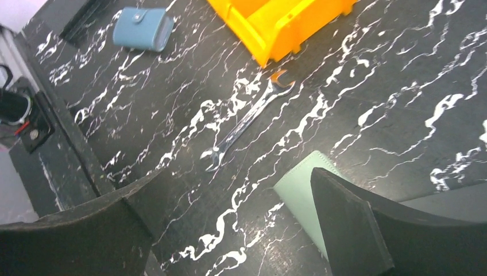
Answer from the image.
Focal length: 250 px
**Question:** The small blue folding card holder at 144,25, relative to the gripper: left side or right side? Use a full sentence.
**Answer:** In this image, the small blue folding card holder at 144,25 sits on the gripper's left.

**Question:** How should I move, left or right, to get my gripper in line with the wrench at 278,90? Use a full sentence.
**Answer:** Compared with the jaws, the wrench at 278,90 is off to the right.

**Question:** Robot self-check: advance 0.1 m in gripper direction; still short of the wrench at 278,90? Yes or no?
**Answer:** yes

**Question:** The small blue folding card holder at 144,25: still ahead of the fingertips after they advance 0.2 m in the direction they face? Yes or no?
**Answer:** yes

